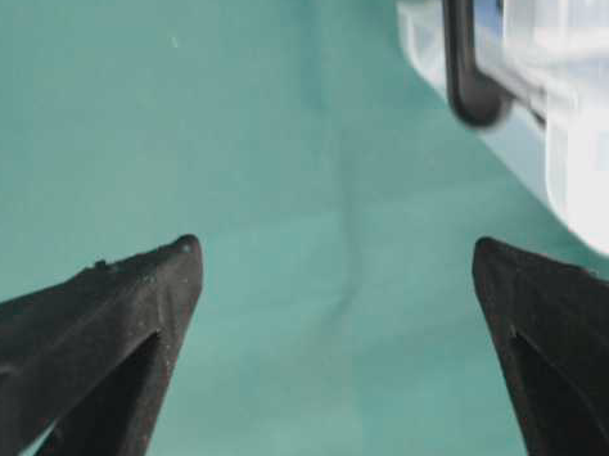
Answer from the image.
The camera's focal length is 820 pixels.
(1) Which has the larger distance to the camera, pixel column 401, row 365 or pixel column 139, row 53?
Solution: pixel column 401, row 365
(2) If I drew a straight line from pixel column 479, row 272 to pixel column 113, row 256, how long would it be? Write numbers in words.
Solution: twenty-four centimetres
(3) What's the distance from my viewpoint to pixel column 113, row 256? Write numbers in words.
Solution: thirty-seven centimetres
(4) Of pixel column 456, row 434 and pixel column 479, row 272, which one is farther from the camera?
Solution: pixel column 456, row 434
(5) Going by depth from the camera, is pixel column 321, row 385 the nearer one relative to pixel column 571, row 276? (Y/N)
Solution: N
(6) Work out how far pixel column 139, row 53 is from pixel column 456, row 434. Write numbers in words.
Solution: twenty-eight centimetres
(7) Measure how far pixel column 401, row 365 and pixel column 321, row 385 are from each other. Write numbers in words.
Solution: four centimetres
